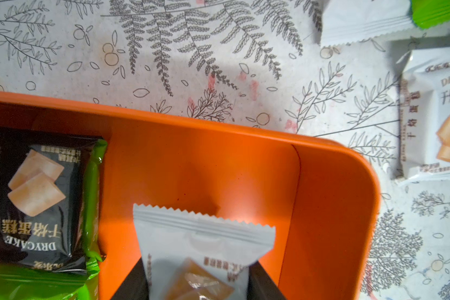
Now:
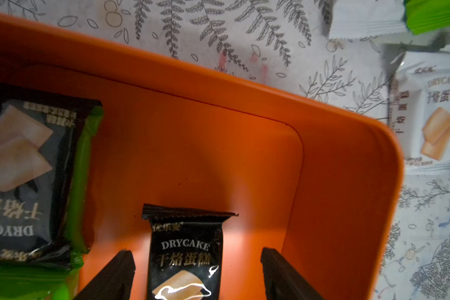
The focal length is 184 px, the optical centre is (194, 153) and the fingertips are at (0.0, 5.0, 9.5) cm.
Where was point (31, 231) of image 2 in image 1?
[54, 246]
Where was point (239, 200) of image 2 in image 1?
[236, 210]
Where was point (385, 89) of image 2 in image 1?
[394, 90]
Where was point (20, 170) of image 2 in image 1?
[42, 199]
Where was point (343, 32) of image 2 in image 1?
[337, 38]
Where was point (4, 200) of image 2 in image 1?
[33, 223]
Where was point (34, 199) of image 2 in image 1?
[54, 221]
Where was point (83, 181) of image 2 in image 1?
[94, 202]
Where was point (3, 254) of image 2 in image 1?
[35, 265]
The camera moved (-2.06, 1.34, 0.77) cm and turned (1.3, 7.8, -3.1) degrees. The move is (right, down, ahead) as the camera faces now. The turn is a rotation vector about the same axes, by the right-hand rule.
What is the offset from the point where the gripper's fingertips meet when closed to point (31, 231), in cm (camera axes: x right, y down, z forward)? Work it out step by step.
Same point in image 1: (54, 246)
Lens distortion: small
Without the rotation = (54, 246) rotated by (-1.3, -7.8, 3.1) degrees = (1, 254)
Parallax in x = 1 - 31 = -30 px
Pixels from centre = 1 - 194 = -193 px
Depth = (focal length × move right - pixels from centre × move ahead) / parallax = (184 × (-2.06) - (-193) × 0.77) / (-30) = (-379.04 - (-148.61)) / (-30) = -230.43 / (-30) = 7.7 cm
Right of the camera ≈ -6.8 cm
Down from the camera ≈ 3.0 cm
From the fingertips = (right, down, depth) - fingertips = (-6.8, 3.0, 7.7) - (0.0, 5.0, 9.5) = (-6.8, -2.0, -1.8) cm
Between the fingers? no
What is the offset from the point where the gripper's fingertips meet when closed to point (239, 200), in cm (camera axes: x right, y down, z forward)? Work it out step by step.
Same point in image 1: (236, 210)
Lens distortion: small
Without the rotation = (236, 210) rotated by (-1.3, -7.8, 3.1) degrees = (207, 215)
Parallax in x = 207 - 239 = -32 px
Pixels from centre = 207 - 194 = 13 px
Depth = (focal length × move right - pixels from centre × move ahead) / parallax = (184 × (-2.06) - 13 × 0.77) / (-32) = (-379.04 - 10.01) / (-32) = -389.05 / (-32) = 12.2 cm
Right of the camera ≈ 3.0 cm
Down from the camera ≈ 2.9 cm
From the fingertips = (right, down, depth) - fingertips = (3.0, 2.9, 12.2) - (0.0, 5.0, 9.5) = (3.0, -2.1, 2.7) cm
Between the fingers? no
